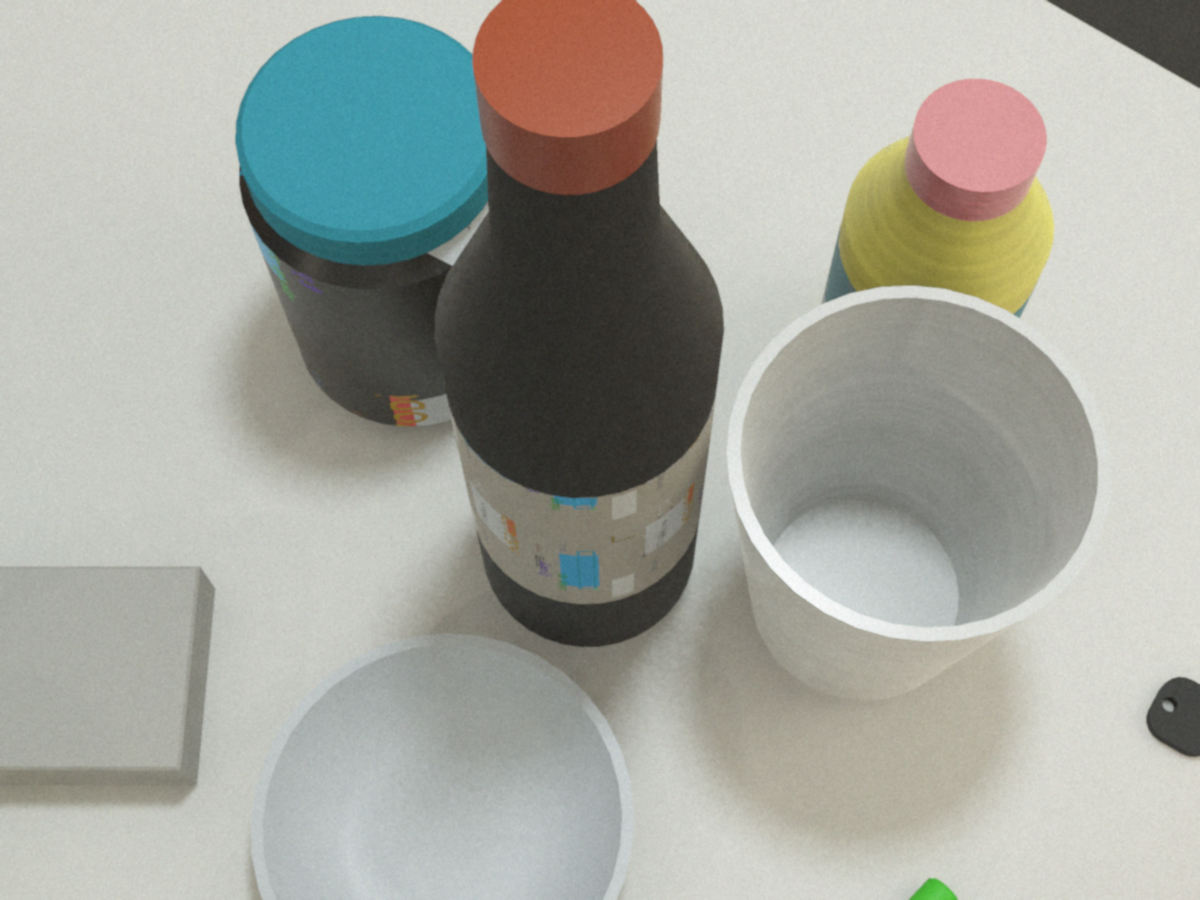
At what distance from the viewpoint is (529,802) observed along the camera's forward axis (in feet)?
1.479

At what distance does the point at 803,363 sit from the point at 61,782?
22.4 centimetres

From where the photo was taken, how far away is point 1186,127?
533mm

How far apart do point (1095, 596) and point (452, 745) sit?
7.15 inches

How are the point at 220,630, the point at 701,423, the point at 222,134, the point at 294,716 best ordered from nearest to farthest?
the point at 701,423 < the point at 294,716 < the point at 220,630 < the point at 222,134

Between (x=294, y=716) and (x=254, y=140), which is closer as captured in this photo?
(x=254, y=140)

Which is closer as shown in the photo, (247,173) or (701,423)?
(701,423)

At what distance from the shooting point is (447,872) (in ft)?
1.457

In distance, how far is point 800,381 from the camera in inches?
16.29

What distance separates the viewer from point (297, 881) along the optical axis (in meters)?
0.435

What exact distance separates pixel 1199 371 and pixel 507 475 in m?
0.240

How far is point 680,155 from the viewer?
0.531 m

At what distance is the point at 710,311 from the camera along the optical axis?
0.345 m

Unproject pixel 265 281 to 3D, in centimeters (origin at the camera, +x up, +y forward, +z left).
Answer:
(5.1, 51.5, 10.0)

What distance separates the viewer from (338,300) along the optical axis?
42.1 cm

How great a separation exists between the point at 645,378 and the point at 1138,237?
0.247 meters

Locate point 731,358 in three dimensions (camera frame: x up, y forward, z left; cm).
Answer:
(2.7, 50.4, -3.9)
